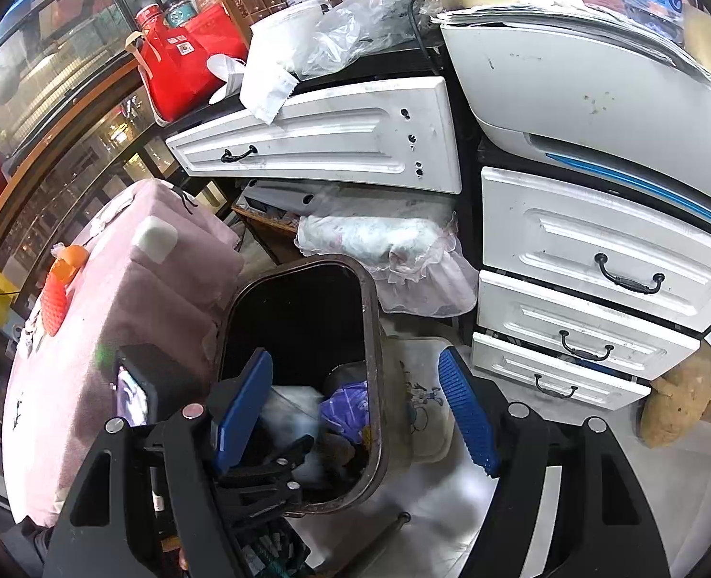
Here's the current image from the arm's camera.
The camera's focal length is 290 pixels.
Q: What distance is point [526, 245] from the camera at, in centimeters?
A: 33.3 centimeters.
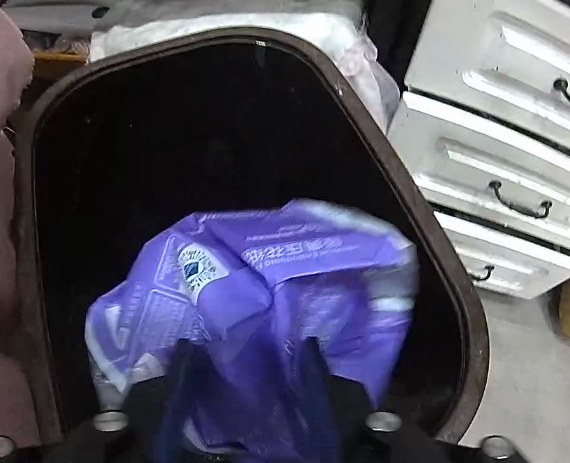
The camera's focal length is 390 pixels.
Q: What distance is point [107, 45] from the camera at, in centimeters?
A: 41.6 centimeters.
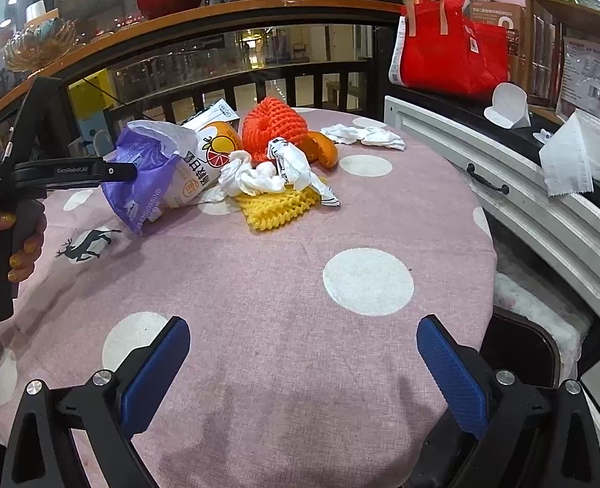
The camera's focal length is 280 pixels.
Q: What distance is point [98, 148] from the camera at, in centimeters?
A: 74.0 centimeters.
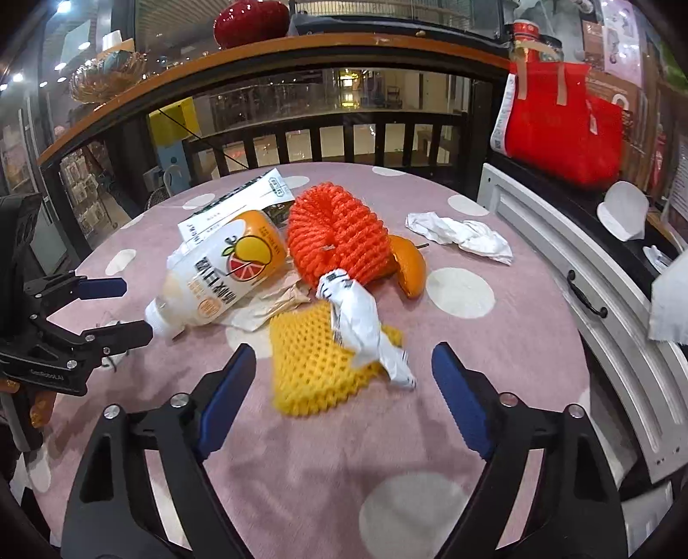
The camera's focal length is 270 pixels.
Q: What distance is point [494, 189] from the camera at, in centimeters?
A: 52.6 centimeters.
